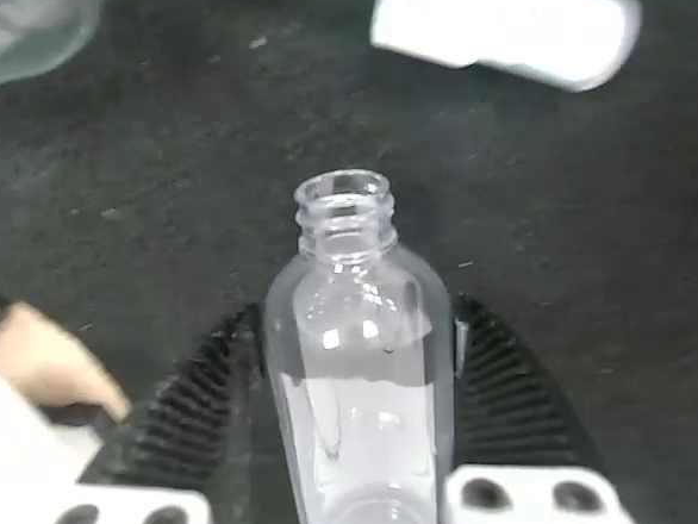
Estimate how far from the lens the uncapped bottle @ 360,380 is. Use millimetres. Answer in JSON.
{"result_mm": 118}

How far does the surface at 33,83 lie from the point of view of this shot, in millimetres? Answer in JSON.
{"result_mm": 113}

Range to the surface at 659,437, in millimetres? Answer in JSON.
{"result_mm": 164}

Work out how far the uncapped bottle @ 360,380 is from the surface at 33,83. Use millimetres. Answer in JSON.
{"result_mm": 93}

